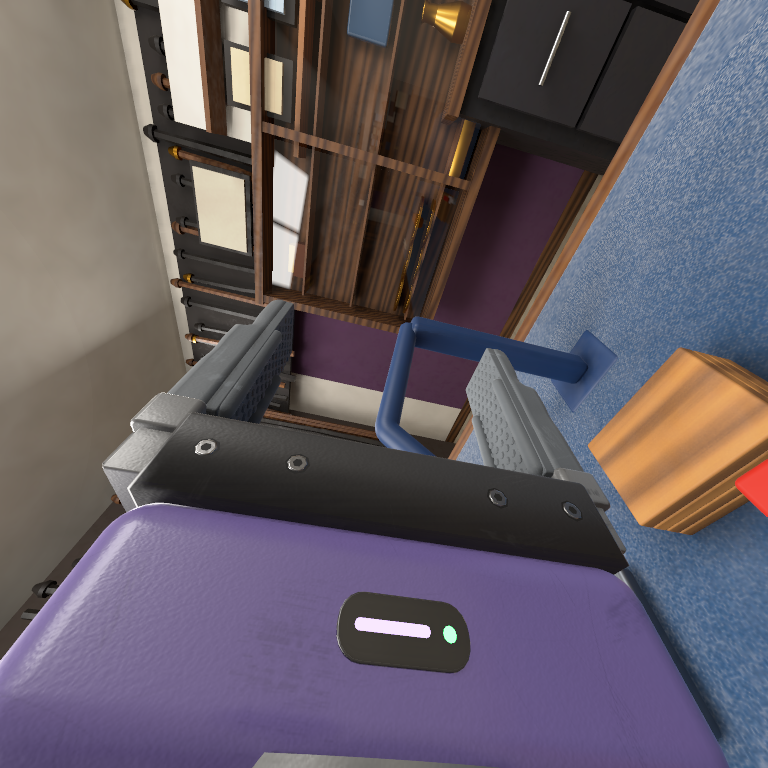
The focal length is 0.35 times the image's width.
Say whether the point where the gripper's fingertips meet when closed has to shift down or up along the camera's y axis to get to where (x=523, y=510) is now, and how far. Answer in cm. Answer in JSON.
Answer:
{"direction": "down", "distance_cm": 4.4}

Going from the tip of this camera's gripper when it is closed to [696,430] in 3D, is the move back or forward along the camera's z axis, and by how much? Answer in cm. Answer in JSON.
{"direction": "forward", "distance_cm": 17.0}

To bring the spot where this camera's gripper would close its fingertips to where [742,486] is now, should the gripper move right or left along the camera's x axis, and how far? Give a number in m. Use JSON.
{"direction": "right", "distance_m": 0.211}

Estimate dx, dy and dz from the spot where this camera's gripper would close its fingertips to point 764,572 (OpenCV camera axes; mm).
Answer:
(380, 207, 148)

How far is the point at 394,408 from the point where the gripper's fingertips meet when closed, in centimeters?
29.1

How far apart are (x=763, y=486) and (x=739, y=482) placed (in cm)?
1.1

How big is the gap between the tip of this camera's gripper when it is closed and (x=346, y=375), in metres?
2.847

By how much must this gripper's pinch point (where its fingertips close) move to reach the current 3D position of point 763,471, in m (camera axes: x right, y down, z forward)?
(0.214, 0.067, 0.017)

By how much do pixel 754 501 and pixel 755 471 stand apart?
0.056 ft

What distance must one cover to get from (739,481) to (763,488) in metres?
0.011

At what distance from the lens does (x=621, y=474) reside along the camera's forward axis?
0.396 meters

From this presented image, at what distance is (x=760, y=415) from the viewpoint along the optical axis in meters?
0.275

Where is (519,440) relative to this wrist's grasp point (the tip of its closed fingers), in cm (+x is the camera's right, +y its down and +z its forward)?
(4.4, 3.6, -5.1)

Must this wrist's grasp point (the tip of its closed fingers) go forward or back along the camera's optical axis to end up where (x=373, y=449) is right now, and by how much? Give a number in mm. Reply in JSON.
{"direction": "back", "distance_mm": 85}

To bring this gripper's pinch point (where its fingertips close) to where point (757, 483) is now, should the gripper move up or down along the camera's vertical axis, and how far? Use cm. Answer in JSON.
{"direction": "down", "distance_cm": 7.4}

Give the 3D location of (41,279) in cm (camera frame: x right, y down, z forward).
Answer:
(-178.8, -54.5, 156.1)

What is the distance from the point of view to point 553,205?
205.0cm

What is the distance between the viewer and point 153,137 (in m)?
1.753

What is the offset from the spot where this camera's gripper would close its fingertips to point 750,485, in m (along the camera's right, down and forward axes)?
(0.211, 0.076, 0.021)

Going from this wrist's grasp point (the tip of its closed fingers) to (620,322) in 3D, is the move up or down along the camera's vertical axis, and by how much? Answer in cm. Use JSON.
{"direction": "up", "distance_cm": 9.3}
